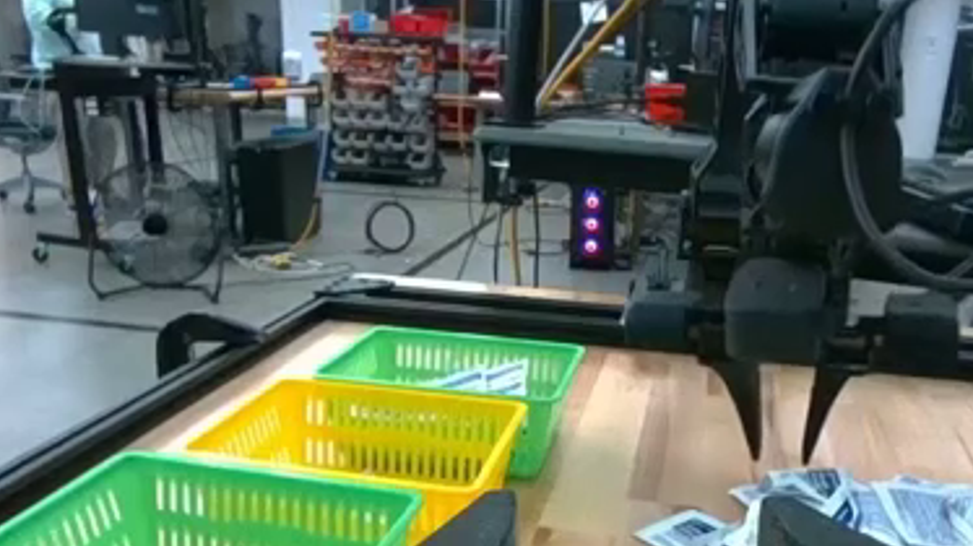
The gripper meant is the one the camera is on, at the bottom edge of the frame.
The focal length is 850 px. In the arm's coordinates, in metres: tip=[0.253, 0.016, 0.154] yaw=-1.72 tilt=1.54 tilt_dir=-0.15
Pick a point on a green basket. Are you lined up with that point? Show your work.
Green basket: at (193, 544)
Going straight down, the gripper lands: below the picture
Gap right in the picture ≈ -0.183 m
Gap up in the picture ≈ 0.247 m
Picture right, in the arm's axes = (cos(yaw), sin(yaw)) = (cos(-1.72), sin(-1.72)) = (-0.149, -0.989)
Picture up, in the arm's axes = (-sin(yaw), cos(yaw)) = (0.989, -0.149)
Move = gap right × picture right + gap up × picture up = -0.183 × (-0.149, -0.989) + 0.247 × (0.989, -0.149) = (0.272, 0.144) m
Goal = tip + move = (0.253, 0.016) + (0.272, 0.144) = (0.525, 0.160) m
Length of the move = √(0.272² + 0.144²) = 0.308 m
Lined up (within 0.02 m)? 0.308 ≥ 0.02, so no
